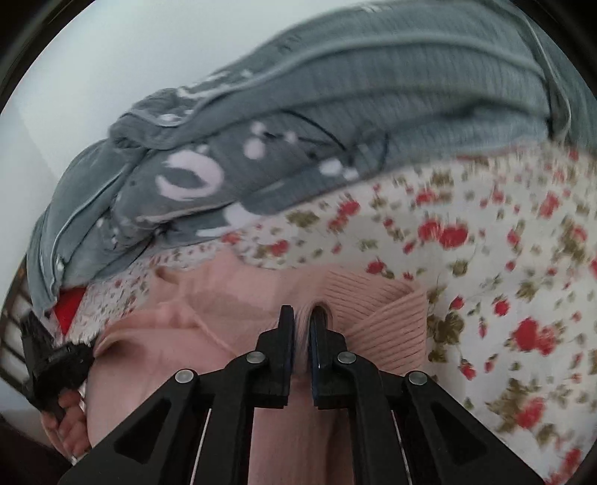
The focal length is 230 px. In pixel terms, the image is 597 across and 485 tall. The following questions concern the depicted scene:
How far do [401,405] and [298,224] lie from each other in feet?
0.607

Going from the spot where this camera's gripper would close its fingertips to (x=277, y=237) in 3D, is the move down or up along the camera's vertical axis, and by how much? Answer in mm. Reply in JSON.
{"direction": "up", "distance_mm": 53}

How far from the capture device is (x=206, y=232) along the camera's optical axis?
28.0cm

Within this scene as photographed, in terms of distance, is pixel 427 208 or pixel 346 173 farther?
pixel 346 173

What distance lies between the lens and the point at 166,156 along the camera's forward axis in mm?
239

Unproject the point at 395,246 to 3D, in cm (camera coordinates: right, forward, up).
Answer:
(6.8, 16.0, 0.6)

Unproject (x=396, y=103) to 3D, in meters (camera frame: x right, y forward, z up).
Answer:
(0.084, 0.163, 0.136)

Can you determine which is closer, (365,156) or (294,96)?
(294,96)

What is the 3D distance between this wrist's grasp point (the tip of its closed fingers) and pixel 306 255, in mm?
76

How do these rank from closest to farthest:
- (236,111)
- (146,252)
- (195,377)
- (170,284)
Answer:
(195,377), (236,111), (170,284), (146,252)

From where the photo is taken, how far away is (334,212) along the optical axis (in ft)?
0.682

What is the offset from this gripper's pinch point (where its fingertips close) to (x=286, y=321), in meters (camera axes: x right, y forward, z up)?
(-0.009, -0.027, 0.006)

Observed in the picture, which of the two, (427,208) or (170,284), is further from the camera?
(170,284)

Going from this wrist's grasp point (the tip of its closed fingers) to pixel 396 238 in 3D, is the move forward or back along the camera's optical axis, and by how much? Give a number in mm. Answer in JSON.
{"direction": "forward", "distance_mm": 34}

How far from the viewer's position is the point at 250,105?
189 mm

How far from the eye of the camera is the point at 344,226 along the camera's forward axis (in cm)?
19.5

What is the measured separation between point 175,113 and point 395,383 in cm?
38.5

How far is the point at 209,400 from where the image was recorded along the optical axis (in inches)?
2.42

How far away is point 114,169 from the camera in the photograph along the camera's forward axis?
0.294 meters

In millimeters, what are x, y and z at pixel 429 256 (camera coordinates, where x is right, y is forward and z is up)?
(86, 141, -1)

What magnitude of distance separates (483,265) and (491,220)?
1.71 inches

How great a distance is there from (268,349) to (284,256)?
128 millimetres

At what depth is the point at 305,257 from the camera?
0.643 ft

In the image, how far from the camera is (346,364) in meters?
0.074

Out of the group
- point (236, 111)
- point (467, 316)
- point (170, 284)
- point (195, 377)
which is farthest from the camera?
point (170, 284)

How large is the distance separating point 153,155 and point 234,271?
216mm

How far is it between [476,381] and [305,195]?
215mm
